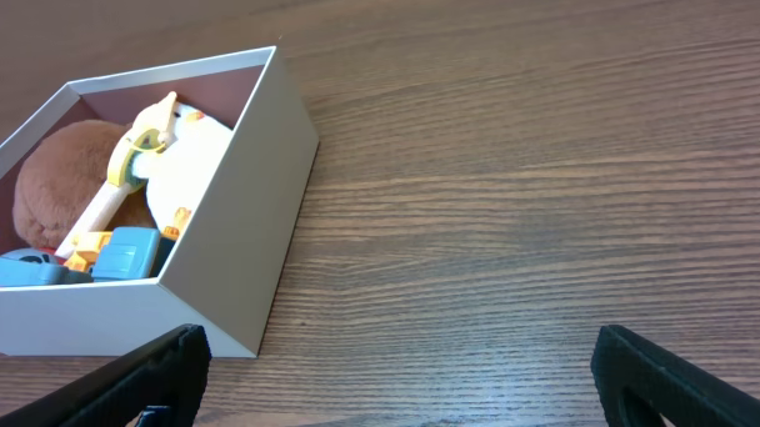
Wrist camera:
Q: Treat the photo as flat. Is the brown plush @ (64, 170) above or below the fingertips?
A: above
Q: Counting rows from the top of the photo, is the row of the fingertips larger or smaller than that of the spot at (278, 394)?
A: smaller
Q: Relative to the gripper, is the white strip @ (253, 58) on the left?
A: yes
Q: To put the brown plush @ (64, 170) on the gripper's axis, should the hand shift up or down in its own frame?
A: down
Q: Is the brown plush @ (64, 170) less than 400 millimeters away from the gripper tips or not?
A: yes
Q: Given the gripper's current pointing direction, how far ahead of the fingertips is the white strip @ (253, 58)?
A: 245 millimeters
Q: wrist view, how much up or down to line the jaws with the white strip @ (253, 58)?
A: 43 millimeters up
